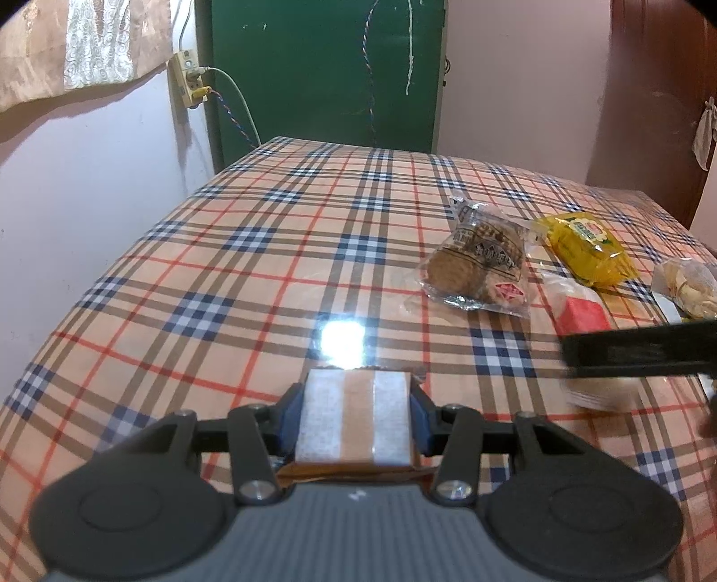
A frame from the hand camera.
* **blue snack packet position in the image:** Not in this picture.
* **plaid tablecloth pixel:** (224, 278)
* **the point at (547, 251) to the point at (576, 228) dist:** 4.0cm.
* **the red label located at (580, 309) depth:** 19.2cm.
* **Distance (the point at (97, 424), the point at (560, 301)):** 31.5cm.
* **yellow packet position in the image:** (587, 249)
